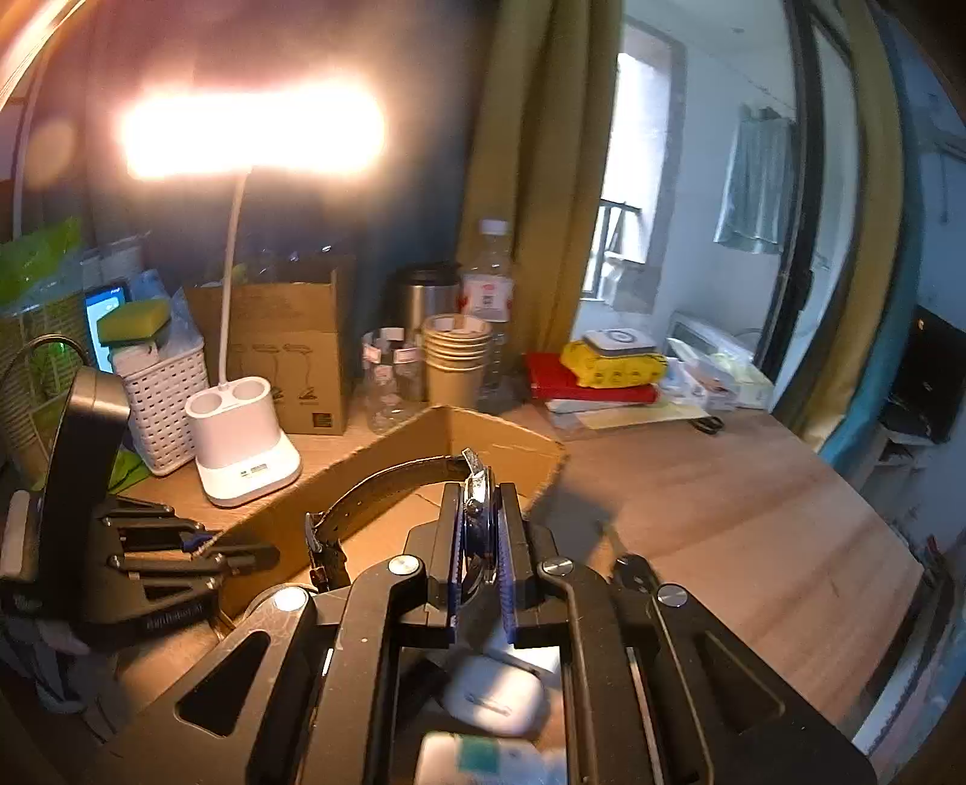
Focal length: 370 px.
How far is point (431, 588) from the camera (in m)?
0.074
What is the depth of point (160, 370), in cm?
24.9
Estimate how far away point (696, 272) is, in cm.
206.3
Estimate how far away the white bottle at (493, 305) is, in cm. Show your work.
Actual span ≈ 5.5 cm
Edge pixels: (464, 305), (510, 305)
Span in pixels = 510 - 464 = 46 px
Depth = focal length * actual span / span in pixels = 370 * 5.5 / 46 = 44.2 cm
